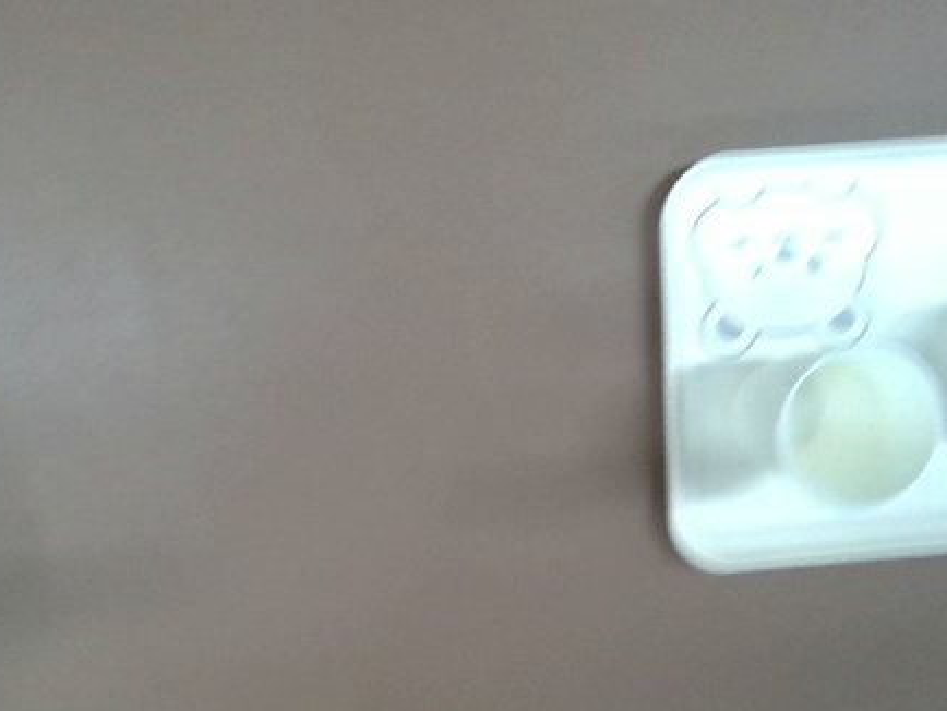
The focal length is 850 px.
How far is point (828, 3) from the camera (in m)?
0.432
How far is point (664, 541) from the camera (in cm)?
47.8
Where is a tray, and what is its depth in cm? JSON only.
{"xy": [882, 295], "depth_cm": 45.6}
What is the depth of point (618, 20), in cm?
43.1
